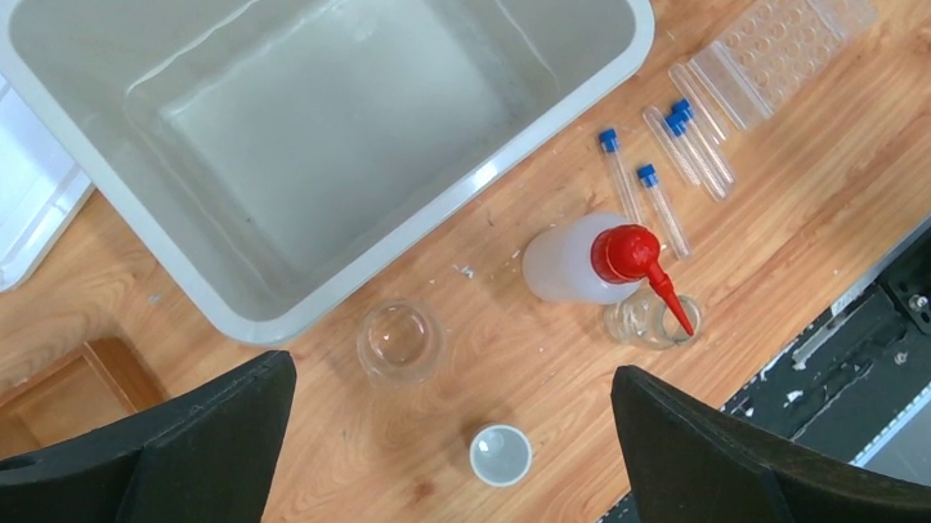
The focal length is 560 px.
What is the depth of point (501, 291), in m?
0.441
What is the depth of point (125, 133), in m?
0.330
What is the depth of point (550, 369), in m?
0.447
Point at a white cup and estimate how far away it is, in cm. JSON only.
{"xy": [501, 452], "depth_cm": 41.3}
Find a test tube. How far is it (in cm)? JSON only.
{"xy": [649, 179], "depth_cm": 44.6}
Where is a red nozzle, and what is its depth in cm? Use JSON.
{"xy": [626, 246], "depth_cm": 30.3}
